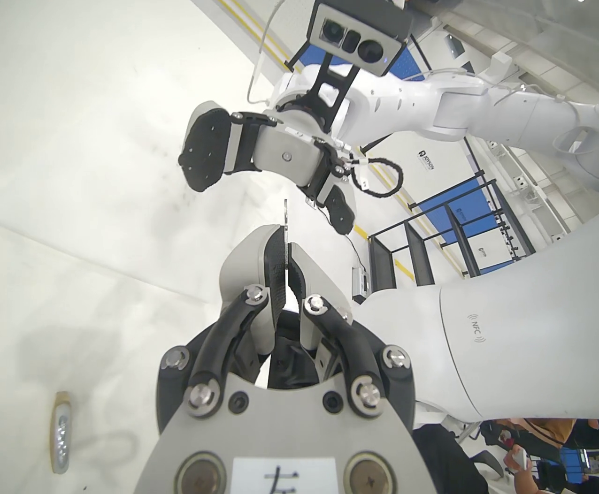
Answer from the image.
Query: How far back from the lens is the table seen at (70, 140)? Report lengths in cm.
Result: 19.9 cm from the camera.
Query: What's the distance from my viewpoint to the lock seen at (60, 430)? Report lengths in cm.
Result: 13.3 cm from the camera.
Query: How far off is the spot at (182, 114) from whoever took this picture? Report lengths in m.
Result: The camera is 0.322 m from the spot at (182, 114).
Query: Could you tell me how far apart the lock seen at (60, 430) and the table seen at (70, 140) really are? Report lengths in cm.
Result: About 25.3 cm, straight-line.
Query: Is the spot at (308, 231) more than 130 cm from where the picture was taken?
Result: Yes.
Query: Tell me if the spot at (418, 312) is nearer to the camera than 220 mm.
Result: No.
